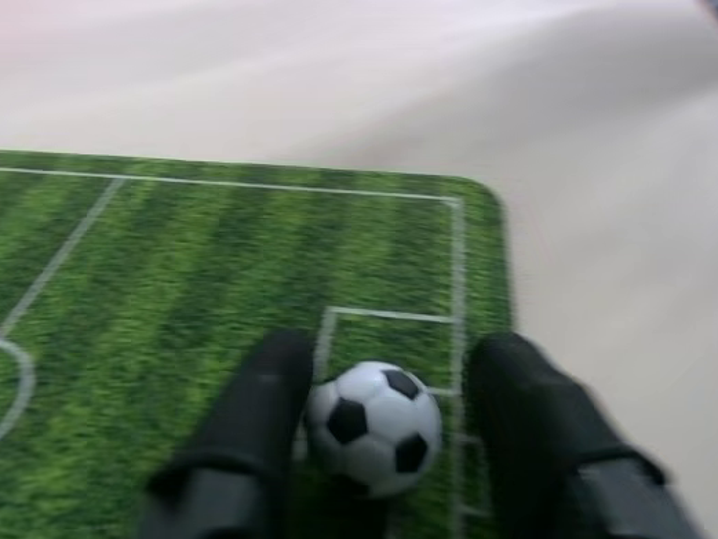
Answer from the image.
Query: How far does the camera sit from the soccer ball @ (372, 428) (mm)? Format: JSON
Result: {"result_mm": 100}
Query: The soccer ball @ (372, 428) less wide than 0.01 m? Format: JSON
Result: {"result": false}
